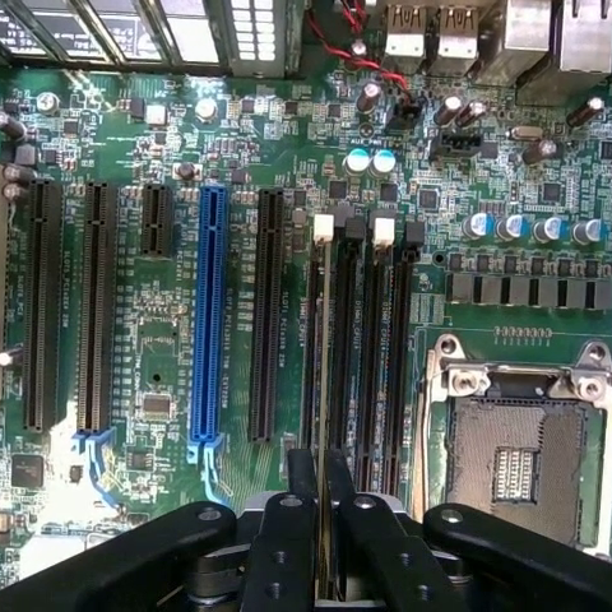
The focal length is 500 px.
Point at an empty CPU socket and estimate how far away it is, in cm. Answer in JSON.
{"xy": [522, 460], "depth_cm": 18.5}
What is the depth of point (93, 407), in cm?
17.8
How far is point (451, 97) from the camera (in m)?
0.172
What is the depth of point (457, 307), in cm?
18.5
